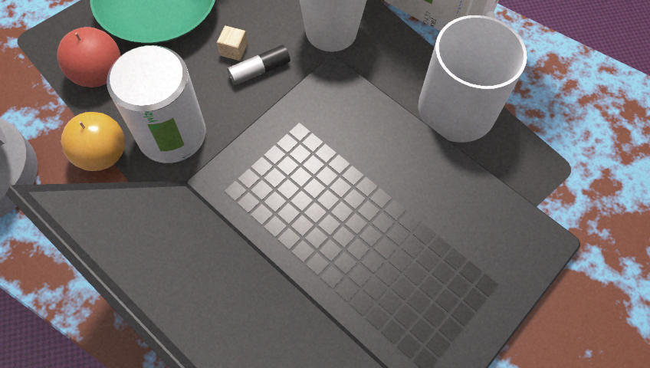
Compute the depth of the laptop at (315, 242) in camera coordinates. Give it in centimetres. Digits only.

57.0

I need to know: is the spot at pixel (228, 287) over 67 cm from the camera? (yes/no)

no

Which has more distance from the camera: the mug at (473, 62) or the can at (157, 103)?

mug

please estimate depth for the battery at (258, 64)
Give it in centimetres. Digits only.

65.2

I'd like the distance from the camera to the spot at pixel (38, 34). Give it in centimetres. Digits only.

68.7

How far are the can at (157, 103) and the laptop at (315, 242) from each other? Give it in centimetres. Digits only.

19.8

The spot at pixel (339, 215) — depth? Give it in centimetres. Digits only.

58.3

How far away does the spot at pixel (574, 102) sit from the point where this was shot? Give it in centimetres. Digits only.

66.3

